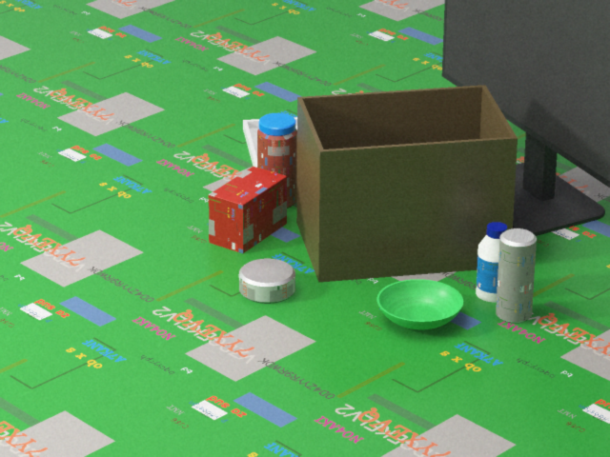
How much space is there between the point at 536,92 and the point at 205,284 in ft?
2.029

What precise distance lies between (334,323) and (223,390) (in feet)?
0.809

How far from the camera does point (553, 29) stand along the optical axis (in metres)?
3.435

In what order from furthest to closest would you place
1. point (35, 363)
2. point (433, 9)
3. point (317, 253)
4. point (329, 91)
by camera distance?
point (433, 9), point (329, 91), point (317, 253), point (35, 363)

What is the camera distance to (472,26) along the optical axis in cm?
364.4

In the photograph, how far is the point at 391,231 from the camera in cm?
334.9

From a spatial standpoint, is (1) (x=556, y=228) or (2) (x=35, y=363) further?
(1) (x=556, y=228)

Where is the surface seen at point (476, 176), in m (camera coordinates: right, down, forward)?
(0.257, -0.078, 3.331)

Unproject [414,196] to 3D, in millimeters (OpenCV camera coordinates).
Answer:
(164, -48, 3328)

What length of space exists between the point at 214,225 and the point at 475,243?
408mm

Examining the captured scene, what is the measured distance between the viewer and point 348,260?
132.25 inches

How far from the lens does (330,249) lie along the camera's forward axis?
3345 mm

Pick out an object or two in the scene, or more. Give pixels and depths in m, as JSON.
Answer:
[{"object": "jar", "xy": [279, 149], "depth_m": 3.526}, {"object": "can", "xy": [516, 275], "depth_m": 3.220}]

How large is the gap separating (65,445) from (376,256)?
0.638 meters

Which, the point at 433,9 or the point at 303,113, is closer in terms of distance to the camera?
the point at 303,113

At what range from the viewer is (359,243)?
334.9cm

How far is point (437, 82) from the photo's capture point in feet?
13.261

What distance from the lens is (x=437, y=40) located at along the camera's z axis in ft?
13.839
